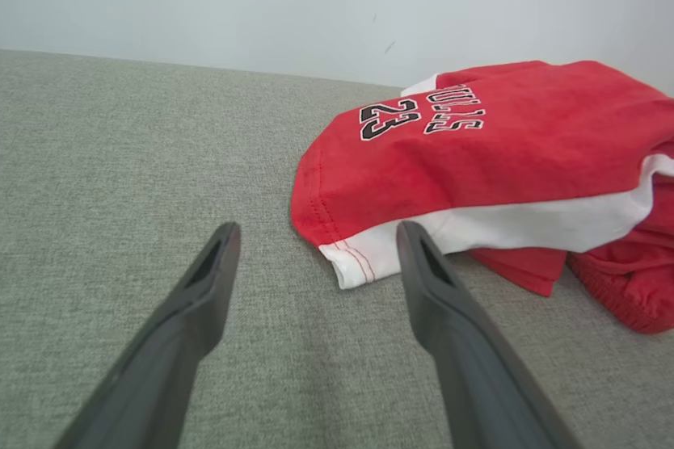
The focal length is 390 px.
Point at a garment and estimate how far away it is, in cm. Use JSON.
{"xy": [527, 155], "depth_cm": 16.2}
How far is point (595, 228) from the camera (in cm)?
16.3
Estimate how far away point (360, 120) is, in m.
0.211
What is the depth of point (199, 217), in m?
0.188
